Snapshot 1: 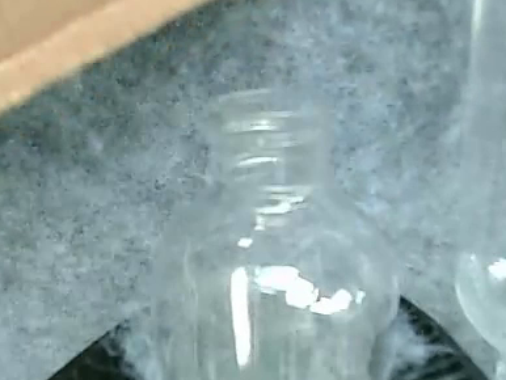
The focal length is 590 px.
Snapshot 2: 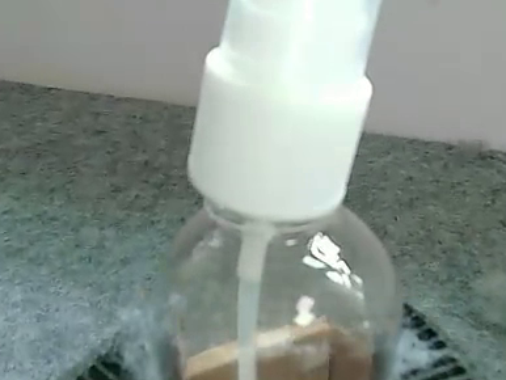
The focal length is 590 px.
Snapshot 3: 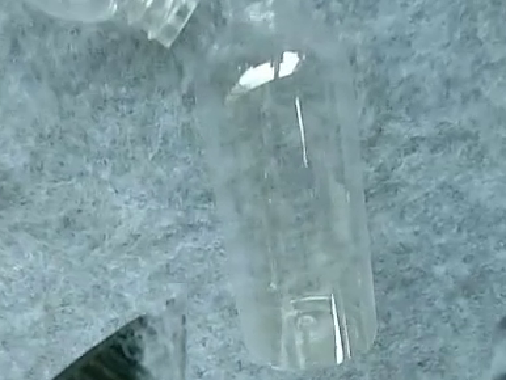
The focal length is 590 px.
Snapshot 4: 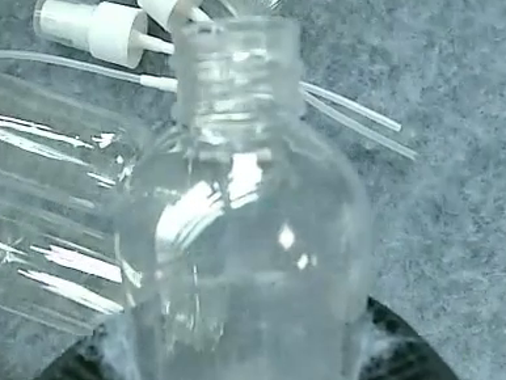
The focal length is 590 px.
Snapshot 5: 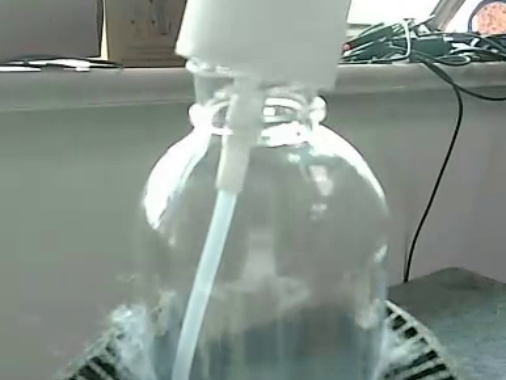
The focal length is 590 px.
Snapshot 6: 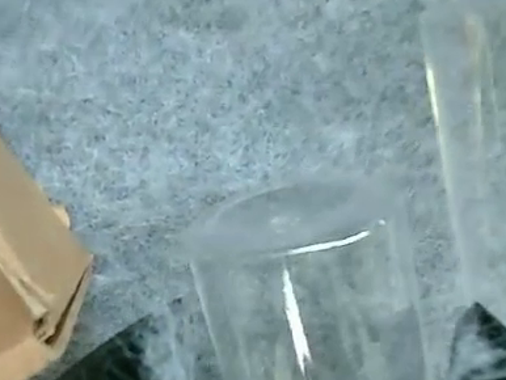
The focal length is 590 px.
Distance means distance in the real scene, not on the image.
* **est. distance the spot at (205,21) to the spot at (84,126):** 3 cm
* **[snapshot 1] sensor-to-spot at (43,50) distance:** 8 cm
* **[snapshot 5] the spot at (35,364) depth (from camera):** 47 cm
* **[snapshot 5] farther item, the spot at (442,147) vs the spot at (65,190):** the spot at (442,147)
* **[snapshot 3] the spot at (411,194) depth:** 20 cm
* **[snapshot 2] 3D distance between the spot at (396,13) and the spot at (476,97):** 6 cm
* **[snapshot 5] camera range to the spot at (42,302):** 47 cm
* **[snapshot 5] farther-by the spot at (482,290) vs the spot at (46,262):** 29 cm
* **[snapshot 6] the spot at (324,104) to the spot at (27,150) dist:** 6 cm
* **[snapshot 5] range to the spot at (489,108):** 77 cm
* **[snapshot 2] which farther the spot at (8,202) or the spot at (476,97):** the spot at (476,97)
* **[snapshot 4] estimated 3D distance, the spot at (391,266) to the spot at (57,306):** 14 cm
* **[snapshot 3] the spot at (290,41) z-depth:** 18 cm
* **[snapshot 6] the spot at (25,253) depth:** 9 cm
